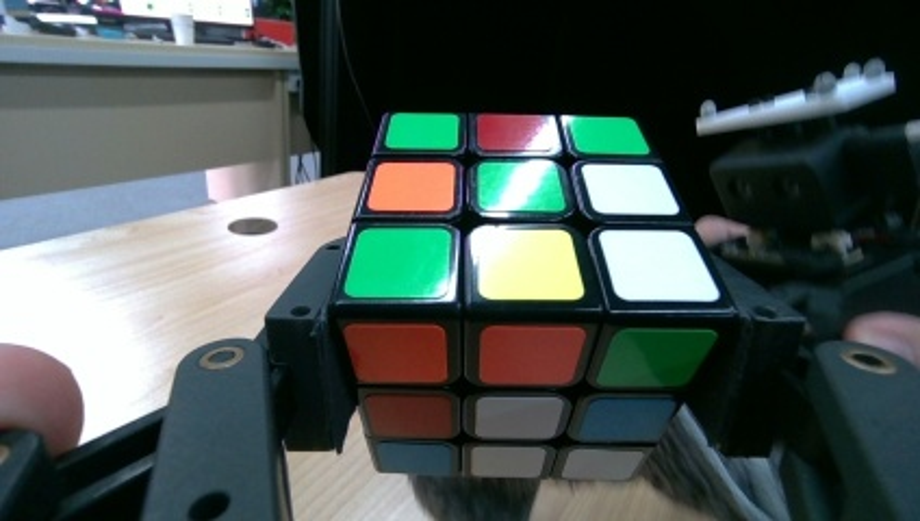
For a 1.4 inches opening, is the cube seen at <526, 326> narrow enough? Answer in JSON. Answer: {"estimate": false}
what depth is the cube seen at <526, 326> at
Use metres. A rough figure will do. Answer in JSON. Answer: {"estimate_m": 0.07}
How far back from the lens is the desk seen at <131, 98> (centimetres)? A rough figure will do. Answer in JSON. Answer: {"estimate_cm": 141}
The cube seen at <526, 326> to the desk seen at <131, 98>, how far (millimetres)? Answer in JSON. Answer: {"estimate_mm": 1741}
